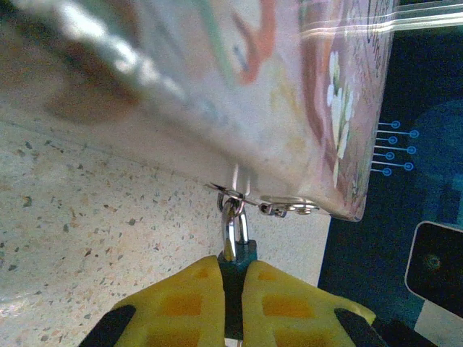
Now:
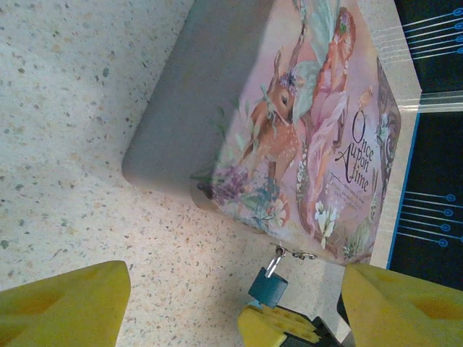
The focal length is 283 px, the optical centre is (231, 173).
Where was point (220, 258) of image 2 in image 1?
[100, 188]
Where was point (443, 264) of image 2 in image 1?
[387, 193]
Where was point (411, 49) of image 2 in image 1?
out of view
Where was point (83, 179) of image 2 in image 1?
out of view
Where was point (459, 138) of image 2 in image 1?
[405, 60]
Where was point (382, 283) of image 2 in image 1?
on the gripper
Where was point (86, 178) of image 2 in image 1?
out of view
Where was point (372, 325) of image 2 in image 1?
on the gripper
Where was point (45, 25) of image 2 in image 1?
out of view
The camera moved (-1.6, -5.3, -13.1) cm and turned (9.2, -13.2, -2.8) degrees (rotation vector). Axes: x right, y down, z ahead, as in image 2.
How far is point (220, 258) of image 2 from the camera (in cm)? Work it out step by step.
In image 1: (100, 188)
Lens distortion: small
Corrected for the turn = (100, 188) rotated by (-9.2, 13.2, 2.8) degrees = (170, 227)
Parallax in x = 170 - 220 = -50 px
Pixels from centre = 170 - 231 = -61 px
Depth = (focal length * move right - pixels from centre * move ahead) / parallax = (283 * (-1.6) - (-61) * (-13.1)) / (-50) = (-452.8 - 799.1) / (-50) = -1251.9 / (-50) = 25.0 cm
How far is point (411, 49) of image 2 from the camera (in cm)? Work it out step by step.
In image 1: out of view, so can't triangulate
Estimated depth ~ 62.3 cm
